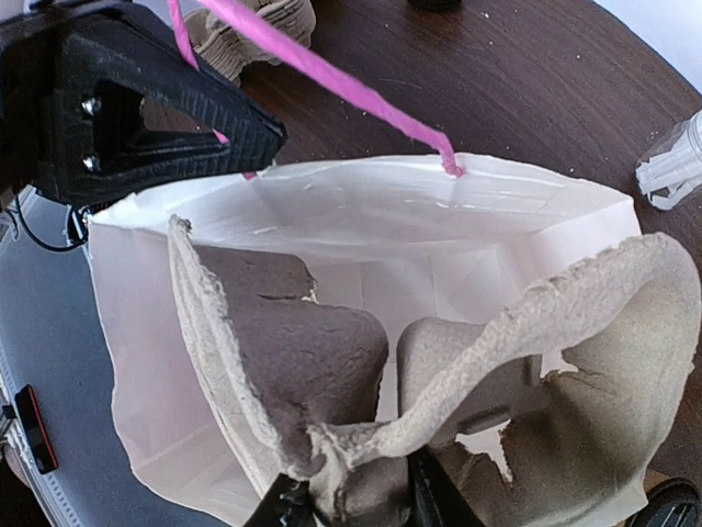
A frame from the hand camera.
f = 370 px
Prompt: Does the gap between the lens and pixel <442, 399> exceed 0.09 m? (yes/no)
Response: no

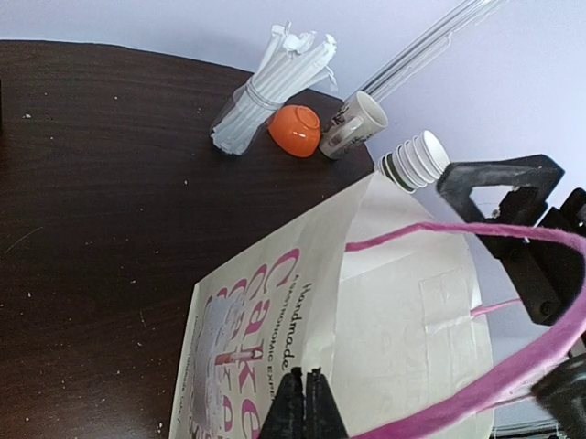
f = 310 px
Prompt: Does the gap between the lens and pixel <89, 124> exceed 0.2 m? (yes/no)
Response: yes

